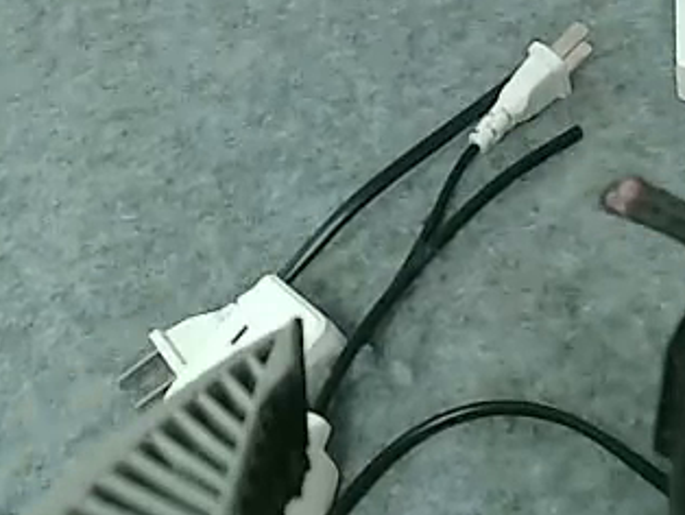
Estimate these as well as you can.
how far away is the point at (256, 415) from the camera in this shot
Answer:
Approximately 11 cm.
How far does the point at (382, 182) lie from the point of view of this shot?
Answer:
Estimated at 32 cm.
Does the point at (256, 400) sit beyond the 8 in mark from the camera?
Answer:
no
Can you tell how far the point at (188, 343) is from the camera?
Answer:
Its depth is about 31 cm.
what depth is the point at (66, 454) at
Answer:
31 cm, roughly.
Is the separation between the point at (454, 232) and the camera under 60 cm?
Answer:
yes
